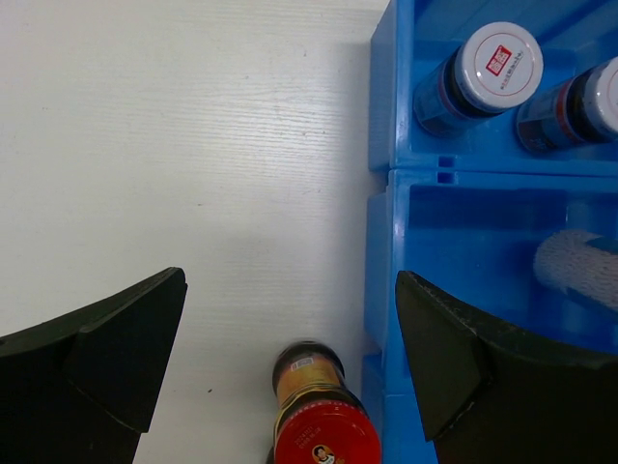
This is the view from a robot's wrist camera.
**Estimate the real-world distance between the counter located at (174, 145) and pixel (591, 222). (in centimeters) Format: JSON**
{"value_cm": 39.6}

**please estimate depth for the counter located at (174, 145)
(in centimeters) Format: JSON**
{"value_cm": 34.3}

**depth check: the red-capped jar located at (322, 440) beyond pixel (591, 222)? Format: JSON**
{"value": false}

